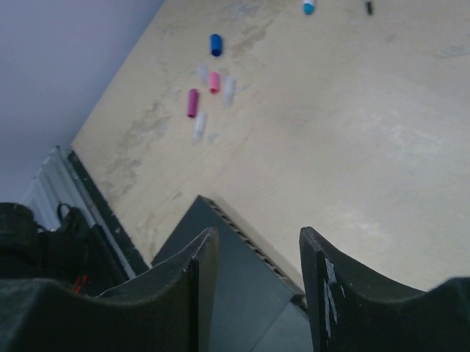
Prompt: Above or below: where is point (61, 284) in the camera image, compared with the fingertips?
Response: below

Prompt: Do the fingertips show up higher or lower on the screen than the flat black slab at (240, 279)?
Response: higher

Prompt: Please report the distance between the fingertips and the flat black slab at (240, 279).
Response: 16.3 centimetres

